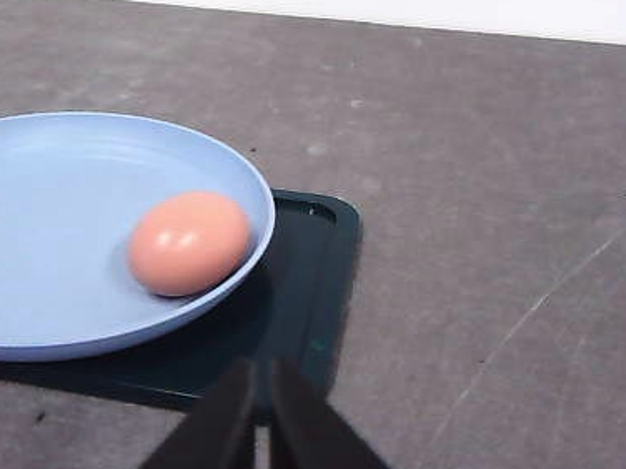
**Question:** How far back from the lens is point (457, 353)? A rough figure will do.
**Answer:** 33 centimeters

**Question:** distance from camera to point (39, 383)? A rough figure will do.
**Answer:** 29 centimeters

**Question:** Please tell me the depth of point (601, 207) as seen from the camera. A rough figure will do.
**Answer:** 44 centimeters

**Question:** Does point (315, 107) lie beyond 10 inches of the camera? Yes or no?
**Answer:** Yes

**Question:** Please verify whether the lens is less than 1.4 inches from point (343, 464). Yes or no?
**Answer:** No

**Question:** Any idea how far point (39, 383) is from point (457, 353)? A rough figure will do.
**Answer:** 17 centimeters

